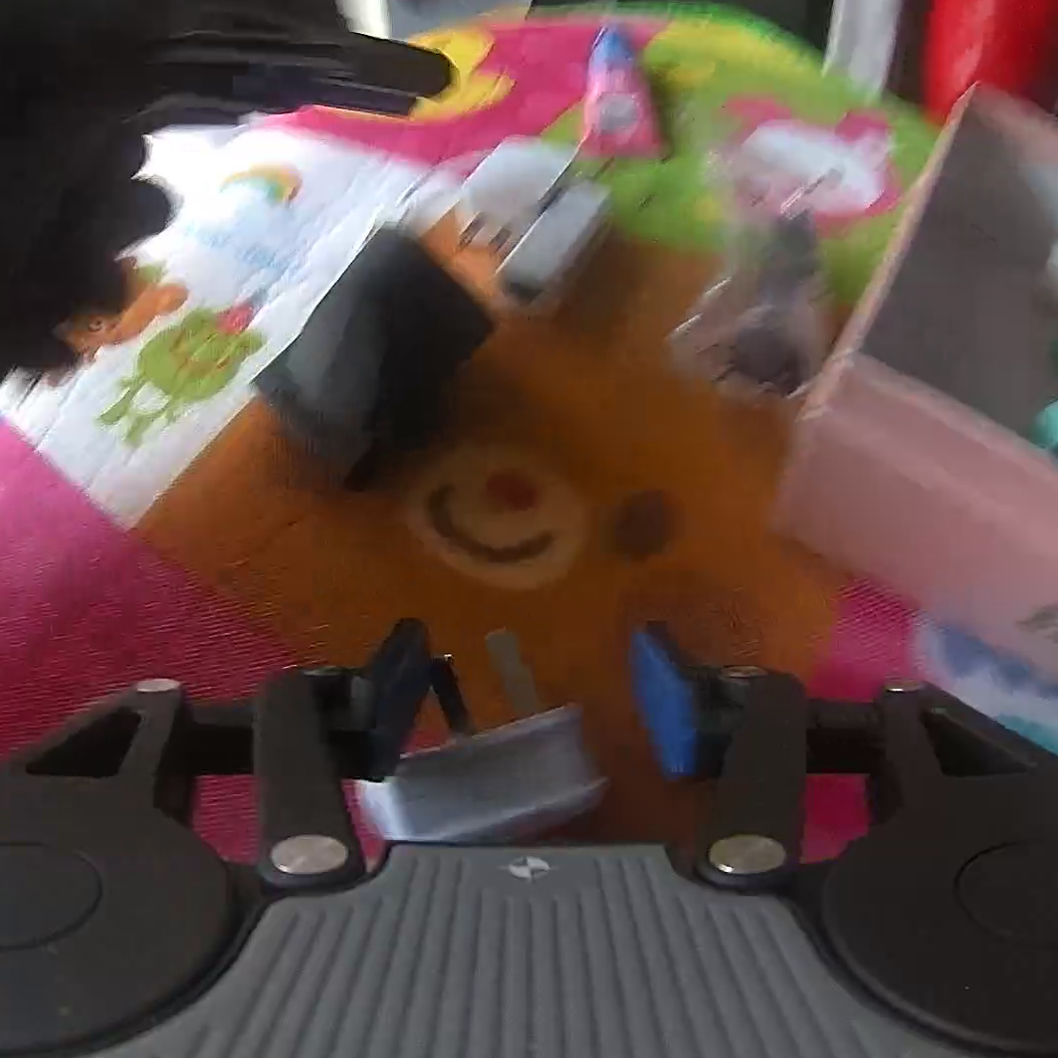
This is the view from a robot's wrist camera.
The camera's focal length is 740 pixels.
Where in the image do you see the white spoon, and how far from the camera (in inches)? I can't answer that: there isn't a white spoon in the photo.
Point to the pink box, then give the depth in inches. column 1048, row 507, 6 in
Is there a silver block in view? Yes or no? yes
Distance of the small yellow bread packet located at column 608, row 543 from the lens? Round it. This photo doesn't show any small yellow bread packet.
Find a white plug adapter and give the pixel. column 486, row 775
